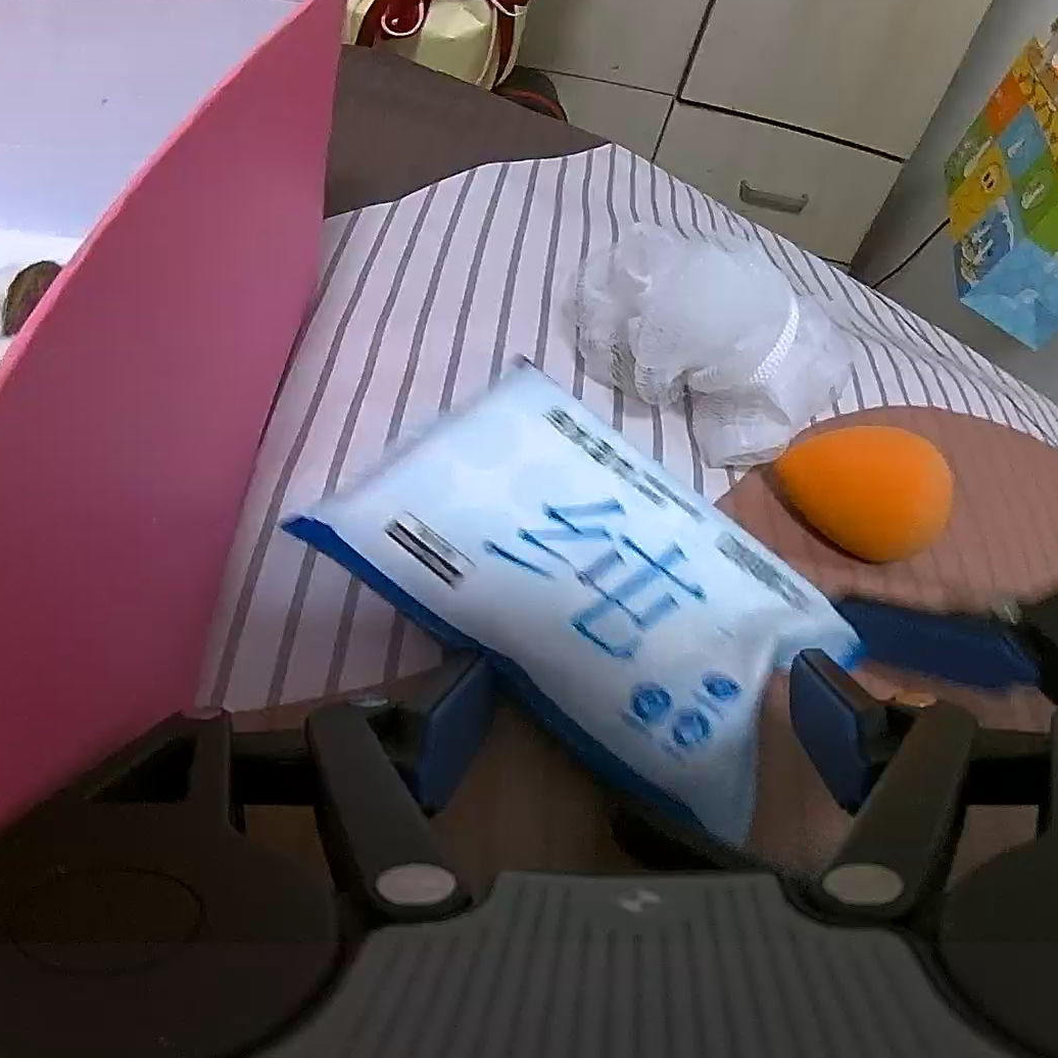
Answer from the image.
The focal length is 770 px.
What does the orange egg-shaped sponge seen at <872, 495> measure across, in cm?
Probably around 5.1 cm.
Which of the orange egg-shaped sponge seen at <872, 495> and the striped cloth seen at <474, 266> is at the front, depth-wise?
That would be the orange egg-shaped sponge.
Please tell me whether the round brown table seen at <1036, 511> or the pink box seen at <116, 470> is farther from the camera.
The round brown table sits farther back.
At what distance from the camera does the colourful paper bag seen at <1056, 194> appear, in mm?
It's about 522 mm away.
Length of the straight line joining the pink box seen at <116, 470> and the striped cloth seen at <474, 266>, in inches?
approx 7.0 in
